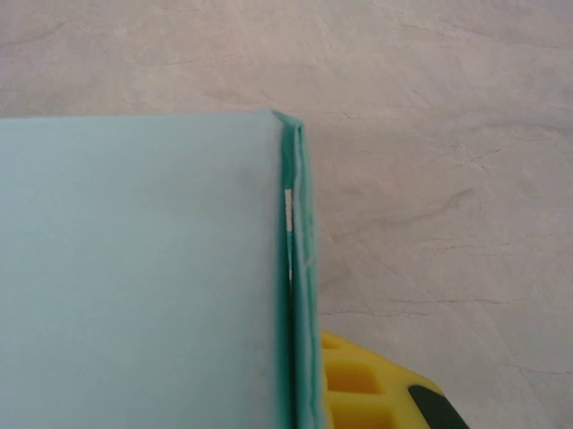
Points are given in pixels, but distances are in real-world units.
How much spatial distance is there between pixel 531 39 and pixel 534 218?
0.527 ft

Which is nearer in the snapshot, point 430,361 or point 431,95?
point 430,361

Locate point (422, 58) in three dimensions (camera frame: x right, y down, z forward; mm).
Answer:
(108, -121, 269)

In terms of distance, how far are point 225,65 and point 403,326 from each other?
8.81 inches

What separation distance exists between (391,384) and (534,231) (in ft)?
0.64

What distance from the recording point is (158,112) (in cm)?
25.3

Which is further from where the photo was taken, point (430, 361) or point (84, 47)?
point (84, 47)

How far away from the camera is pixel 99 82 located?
10.56 inches

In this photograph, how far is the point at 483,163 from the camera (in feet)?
0.74

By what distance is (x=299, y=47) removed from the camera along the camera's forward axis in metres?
0.28

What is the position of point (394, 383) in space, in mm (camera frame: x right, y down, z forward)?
(20, 30, 63)

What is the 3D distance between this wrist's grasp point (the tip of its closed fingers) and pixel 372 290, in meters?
0.11

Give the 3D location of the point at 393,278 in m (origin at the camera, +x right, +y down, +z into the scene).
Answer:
(0.062, 0.035, 0.196)

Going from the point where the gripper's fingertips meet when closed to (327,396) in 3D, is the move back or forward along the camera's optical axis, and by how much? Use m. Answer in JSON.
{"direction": "back", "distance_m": 0.031}

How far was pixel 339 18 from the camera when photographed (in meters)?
0.29

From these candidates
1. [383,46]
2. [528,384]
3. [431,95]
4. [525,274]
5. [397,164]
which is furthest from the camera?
[383,46]

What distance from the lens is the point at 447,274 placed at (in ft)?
0.64

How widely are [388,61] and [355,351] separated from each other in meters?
0.25

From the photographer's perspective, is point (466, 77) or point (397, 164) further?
point (466, 77)

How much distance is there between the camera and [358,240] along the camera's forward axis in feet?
0.68

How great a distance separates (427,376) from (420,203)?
98mm

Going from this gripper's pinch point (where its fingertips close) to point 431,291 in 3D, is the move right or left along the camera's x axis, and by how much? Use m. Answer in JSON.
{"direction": "right", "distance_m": 0.081}

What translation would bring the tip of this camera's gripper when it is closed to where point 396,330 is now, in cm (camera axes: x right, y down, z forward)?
(5.8, 2.5, 9.1)

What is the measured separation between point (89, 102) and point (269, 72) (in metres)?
0.14

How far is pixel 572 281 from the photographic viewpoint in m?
0.19

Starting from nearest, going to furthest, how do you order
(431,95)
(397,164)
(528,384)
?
(528,384), (397,164), (431,95)

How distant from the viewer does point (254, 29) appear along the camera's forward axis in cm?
28.8
